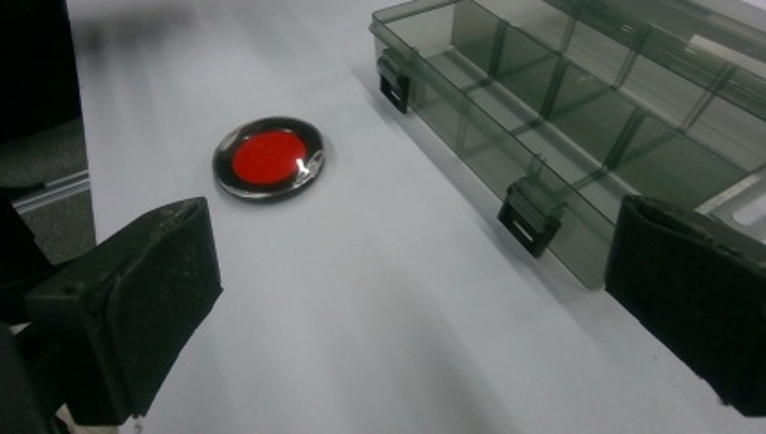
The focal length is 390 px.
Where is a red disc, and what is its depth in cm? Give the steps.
Pixel: (266, 156)
Edges: (233, 157), (304, 157)
Span in the image = 304 - 233 = 71 px
Physical span ≈ 3.9 cm
Distance from the camera = focal length × physical span / span in the image = 390 × 3.9 / 71 = 21.4 cm
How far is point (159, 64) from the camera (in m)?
0.292
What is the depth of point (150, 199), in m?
0.210
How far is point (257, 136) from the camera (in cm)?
22.6
